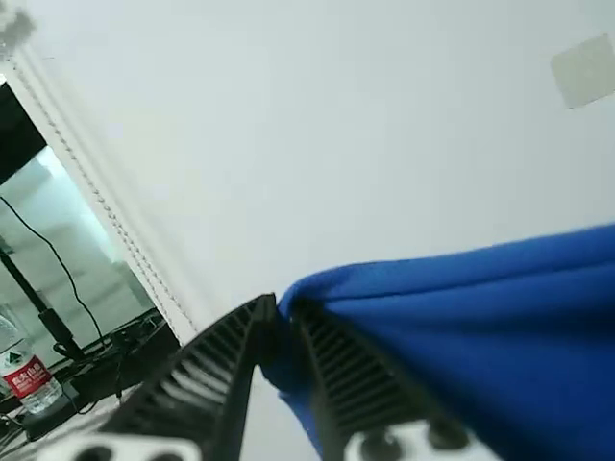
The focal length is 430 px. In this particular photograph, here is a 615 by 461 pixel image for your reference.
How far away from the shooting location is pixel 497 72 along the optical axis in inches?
19.33

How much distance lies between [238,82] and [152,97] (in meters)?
0.119

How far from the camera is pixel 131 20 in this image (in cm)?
55.8

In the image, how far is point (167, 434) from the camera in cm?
7.9

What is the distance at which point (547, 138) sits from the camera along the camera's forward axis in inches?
19.32

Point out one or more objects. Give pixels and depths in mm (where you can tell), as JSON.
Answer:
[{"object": "blue shirt", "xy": [480, 317]}, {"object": "bottle", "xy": [30, 379], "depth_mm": 722}]

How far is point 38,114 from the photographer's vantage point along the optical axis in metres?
0.599

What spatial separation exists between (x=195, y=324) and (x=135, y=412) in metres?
0.550

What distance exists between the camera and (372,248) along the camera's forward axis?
54.8cm

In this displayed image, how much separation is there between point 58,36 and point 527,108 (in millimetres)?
598

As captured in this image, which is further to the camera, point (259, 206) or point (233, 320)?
point (259, 206)

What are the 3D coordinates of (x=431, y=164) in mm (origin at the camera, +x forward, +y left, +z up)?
(521, -151, 81)

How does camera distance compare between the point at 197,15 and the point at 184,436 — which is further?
the point at 197,15

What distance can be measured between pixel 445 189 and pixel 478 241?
7.4cm

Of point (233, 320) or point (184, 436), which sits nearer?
point (184, 436)

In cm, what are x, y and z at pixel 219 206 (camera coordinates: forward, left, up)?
(57.7, 11.5, 3.3)

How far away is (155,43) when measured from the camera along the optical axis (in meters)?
0.558

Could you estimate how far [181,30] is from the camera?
54.9cm
